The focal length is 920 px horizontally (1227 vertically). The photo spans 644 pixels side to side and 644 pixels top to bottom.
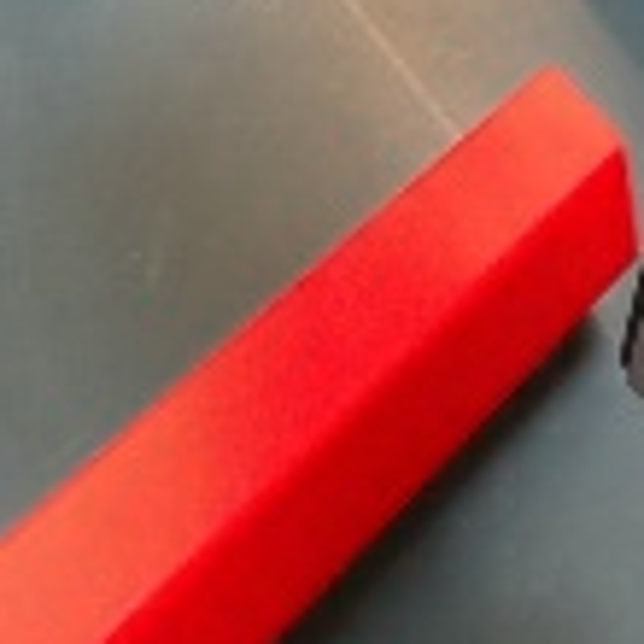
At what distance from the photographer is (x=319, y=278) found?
0.17m

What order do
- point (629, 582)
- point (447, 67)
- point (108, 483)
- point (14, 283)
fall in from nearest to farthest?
point (108, 483), point (629, 582), point (14, 283), point (447, 67)

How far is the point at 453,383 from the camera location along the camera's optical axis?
0.537ft

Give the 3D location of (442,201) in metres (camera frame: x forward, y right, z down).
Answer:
(0.171, 0.023, -0.017)

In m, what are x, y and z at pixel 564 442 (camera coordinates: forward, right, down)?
(0.190, 0.052, 0.019)

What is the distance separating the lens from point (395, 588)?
0.18 metres

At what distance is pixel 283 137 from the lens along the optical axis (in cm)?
22.7

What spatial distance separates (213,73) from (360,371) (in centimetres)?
10.2

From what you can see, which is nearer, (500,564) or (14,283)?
(500,564)

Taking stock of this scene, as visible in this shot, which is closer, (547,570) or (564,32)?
(547,570)

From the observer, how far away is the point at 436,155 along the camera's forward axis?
0.733 ft

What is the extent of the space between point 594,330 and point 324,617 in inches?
3.03

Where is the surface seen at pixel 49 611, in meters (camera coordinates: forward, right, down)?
(0.141, -0.040, 0.032)

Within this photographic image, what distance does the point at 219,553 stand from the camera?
0.477ft

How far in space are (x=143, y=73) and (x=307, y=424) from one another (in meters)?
0.11

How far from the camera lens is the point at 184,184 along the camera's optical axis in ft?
0.72

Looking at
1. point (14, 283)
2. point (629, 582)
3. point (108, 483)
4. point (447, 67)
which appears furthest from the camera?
point (447, 67)

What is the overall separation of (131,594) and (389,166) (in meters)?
0.11

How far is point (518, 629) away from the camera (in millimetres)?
174

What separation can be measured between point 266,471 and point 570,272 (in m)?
0.07

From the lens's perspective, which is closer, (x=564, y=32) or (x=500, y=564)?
(x=500, y=564)

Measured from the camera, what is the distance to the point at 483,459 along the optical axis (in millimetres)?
189

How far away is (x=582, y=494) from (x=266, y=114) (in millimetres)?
104
